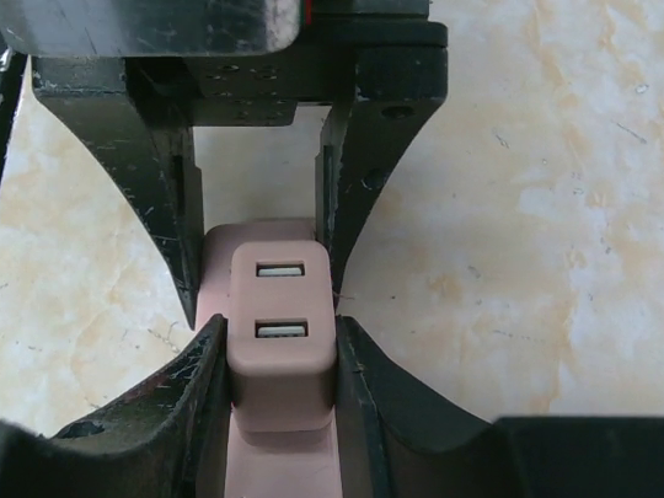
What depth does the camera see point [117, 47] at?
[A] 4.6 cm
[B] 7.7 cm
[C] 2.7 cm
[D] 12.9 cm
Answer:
B
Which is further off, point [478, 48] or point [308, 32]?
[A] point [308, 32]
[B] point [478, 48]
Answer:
B
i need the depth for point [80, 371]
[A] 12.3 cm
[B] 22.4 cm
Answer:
B
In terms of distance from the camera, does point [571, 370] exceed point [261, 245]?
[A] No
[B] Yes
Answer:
B
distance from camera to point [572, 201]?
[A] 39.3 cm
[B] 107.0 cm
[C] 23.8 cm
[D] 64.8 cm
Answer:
C
